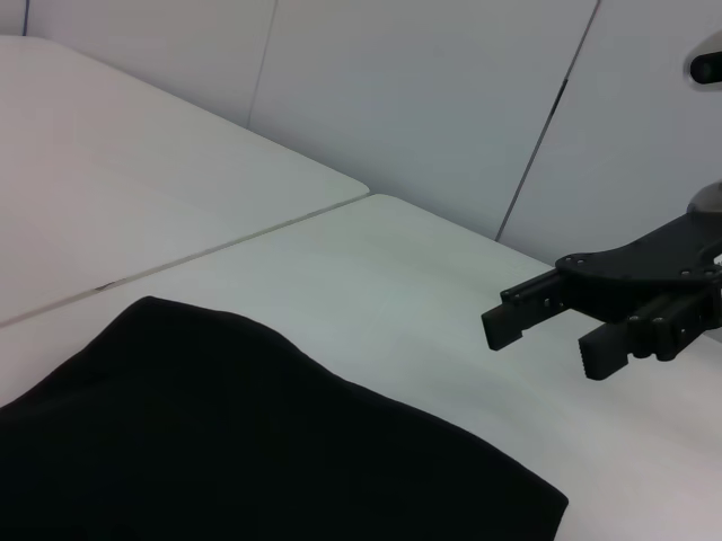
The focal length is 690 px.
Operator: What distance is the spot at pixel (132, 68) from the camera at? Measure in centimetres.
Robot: It's roughly 97.2 cm from the lens.
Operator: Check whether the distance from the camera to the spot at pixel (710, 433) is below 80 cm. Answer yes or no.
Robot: Yes
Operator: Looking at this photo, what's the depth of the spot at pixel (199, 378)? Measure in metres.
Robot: The depth is 0.391 m.
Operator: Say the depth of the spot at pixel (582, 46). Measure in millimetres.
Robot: 739 mm or so.
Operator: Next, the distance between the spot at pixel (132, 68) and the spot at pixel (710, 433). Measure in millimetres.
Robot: Roughly 838 mm in a straight line.
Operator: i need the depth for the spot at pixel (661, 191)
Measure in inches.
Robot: 29.4 in, roughly.
